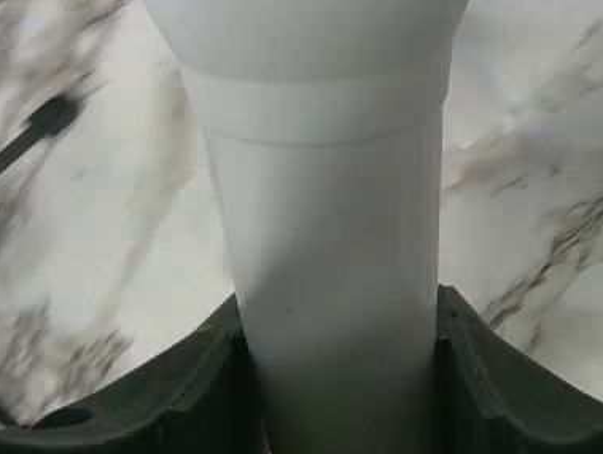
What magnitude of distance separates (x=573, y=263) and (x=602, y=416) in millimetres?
139

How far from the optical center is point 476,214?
0.681ft

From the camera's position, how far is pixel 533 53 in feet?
0.609

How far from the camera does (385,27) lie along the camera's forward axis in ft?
0.230

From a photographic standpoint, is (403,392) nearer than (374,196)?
No

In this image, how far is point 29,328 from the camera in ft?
1.143

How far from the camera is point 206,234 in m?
0.271

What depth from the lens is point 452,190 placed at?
210mm

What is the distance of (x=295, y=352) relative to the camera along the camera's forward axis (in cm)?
10.1

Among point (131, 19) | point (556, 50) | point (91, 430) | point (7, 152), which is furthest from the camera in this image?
point (7, 152)

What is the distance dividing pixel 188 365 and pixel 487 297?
0.141m

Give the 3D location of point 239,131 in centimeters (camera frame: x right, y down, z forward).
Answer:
(-0.8, -1.2, 8.2)

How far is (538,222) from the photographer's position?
7.78 inches

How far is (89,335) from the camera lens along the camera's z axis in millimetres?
325

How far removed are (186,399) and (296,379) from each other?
0.024 metres

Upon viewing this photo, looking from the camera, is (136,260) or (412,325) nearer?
(412,325)

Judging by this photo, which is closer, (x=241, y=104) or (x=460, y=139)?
(x=241, y=104)

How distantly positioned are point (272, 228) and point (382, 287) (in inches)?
0.76

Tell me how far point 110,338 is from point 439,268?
0.176 meters

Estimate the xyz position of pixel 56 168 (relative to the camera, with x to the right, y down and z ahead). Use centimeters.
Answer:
(-11.4, -2.8, 30.7)

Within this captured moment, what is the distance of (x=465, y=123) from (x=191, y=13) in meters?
0.146

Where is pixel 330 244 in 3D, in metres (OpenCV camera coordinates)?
(0.004, 0.002, 0.089)

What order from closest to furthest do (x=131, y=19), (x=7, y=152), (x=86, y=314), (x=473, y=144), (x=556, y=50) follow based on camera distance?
1. (x=556, y=50)
2. (x=473, y=144)
3. (x=131, y=19)
4. (x=7, y=152)
5. (x=86, y=314)
